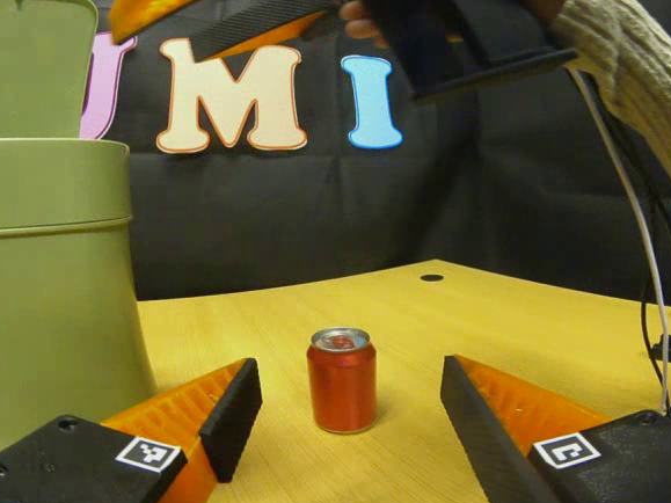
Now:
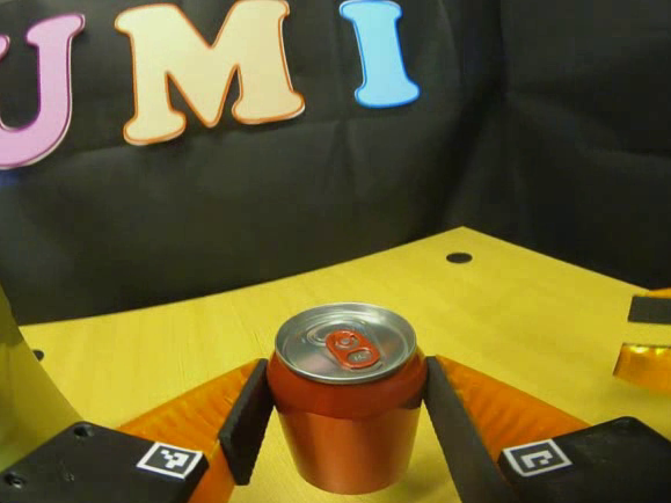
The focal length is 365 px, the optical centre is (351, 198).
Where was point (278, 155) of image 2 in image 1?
[281, 180]
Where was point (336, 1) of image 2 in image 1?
[339, 56]
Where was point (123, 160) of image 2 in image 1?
[152, 165]
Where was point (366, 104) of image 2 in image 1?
[357, 145]
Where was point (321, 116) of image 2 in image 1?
[319, 151]
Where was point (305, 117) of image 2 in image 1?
[306, 150]
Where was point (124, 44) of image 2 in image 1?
[166, 67]
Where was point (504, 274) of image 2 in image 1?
[475, 289]
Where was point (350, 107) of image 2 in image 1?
[344, 146]
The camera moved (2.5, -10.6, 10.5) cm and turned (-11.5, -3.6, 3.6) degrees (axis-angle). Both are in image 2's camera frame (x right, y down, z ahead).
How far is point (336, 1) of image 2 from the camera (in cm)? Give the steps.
In image 1: (339, 56)
Lens distortion: too large to triangulate
Depth by eye ~ 67.0 cm
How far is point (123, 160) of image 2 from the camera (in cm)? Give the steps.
In image 1: (152, 165)
Lens distortion: too large to triangulate
Depth by eye ~ 54.3 cm
